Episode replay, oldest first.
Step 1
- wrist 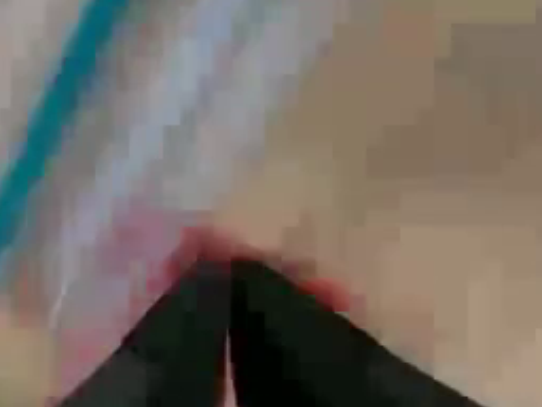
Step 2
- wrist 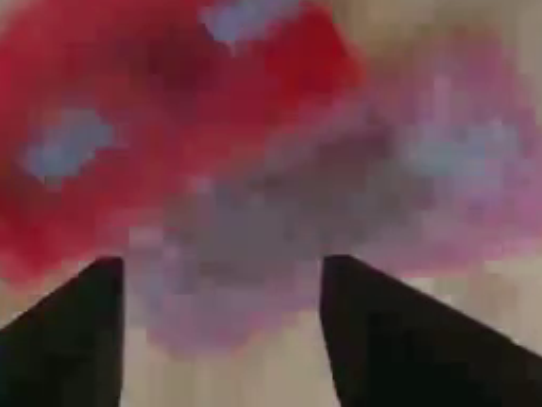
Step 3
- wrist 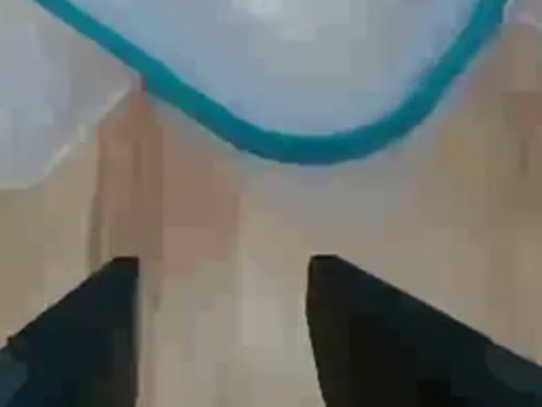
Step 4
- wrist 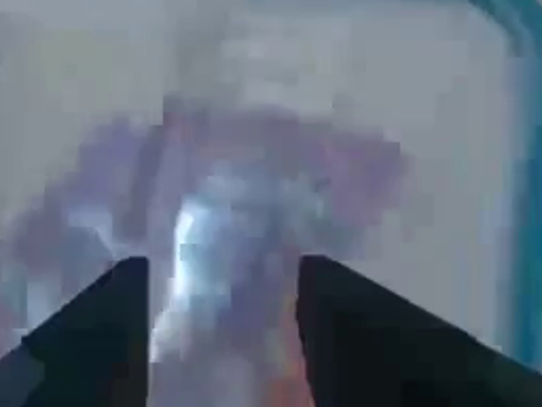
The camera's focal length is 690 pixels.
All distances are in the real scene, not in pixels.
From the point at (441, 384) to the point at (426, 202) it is 0.177 meters.
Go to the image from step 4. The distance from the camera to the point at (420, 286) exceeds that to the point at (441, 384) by 0.164 meters.
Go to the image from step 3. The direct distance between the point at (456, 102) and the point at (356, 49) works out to 0.038 meters.
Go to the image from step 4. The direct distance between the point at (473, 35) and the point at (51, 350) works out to 0.224 meters.
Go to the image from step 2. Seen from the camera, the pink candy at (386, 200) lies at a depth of 0.171 meters.
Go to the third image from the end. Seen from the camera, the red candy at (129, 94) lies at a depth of 0.158 meters.
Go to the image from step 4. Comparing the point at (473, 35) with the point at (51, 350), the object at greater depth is the point at (473, 35).
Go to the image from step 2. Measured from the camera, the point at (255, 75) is 0.156 meters away.
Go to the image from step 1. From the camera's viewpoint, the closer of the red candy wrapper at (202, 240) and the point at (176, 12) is the point at (176, 12).
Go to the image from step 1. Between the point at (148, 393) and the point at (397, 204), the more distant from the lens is the point at (397, 204).
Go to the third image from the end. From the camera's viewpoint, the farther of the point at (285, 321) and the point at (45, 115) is the point at (285, 321).
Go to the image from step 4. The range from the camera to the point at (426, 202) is 0.242 meters.
